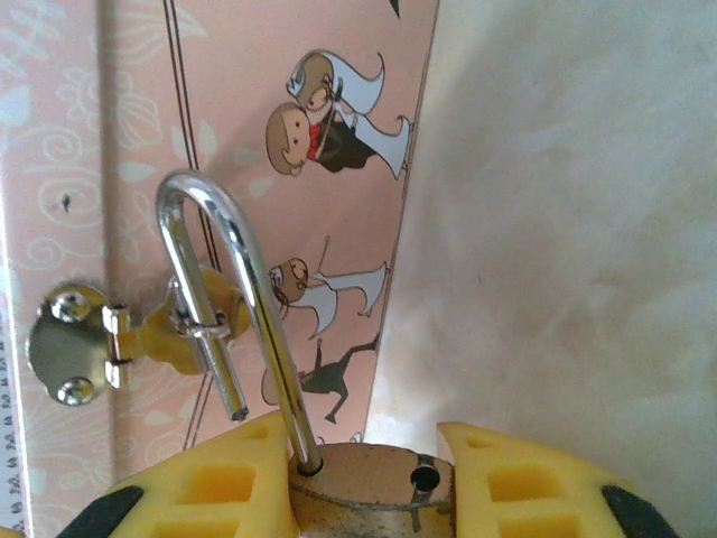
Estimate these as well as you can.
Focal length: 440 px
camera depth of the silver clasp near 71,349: 72 millimeters
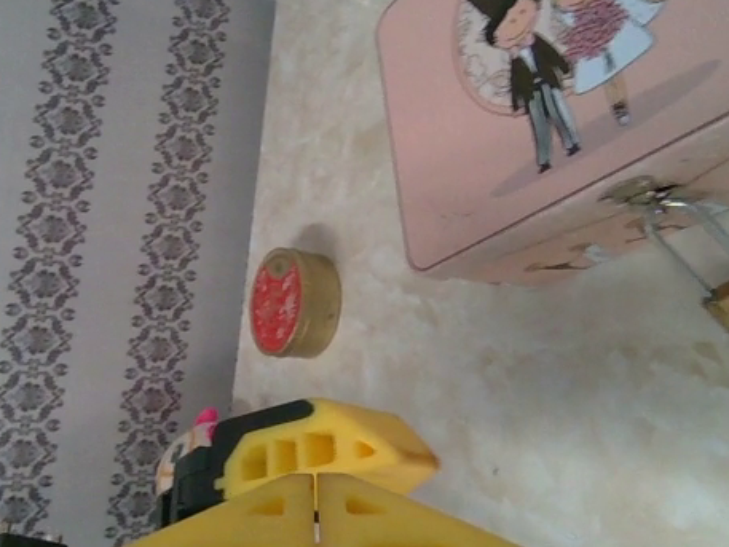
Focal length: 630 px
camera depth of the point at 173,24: 725 millimeters
